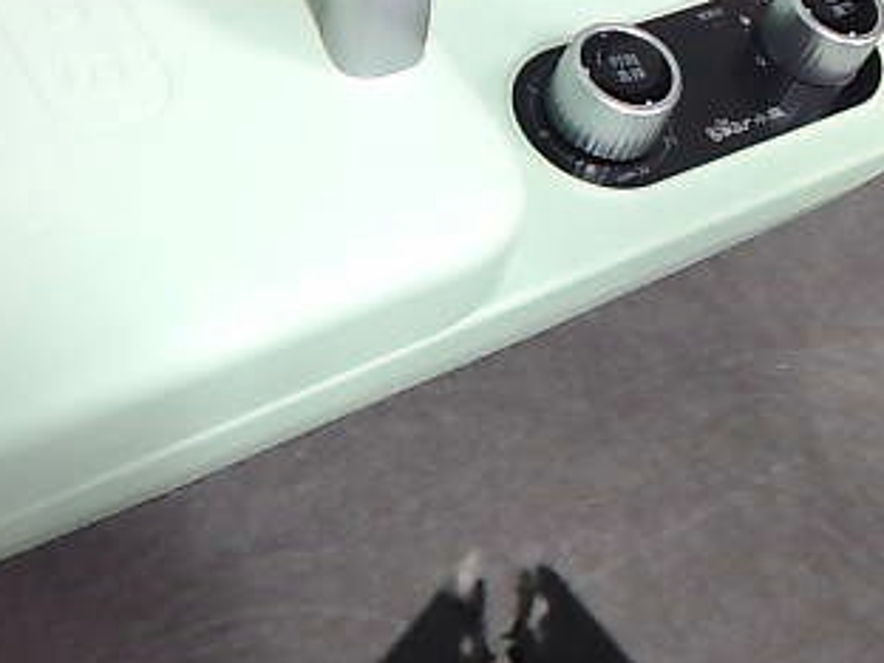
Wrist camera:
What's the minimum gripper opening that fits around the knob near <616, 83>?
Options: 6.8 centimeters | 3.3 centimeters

3.3 centimeters

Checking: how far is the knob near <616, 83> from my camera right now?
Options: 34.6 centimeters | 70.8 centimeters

34.6 centimeters

